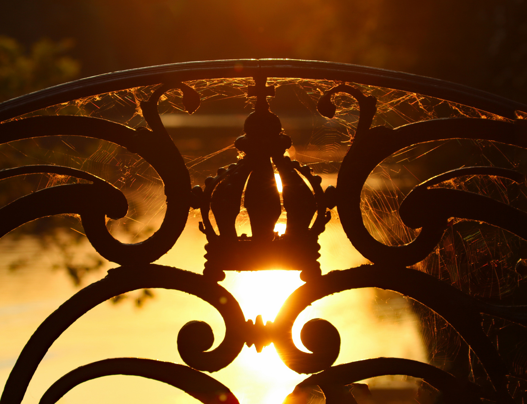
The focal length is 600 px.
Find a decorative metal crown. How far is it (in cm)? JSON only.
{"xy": [263, 202], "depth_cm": 66.4}
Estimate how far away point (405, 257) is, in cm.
68.2
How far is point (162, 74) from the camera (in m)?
0.685
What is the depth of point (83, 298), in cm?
68.7
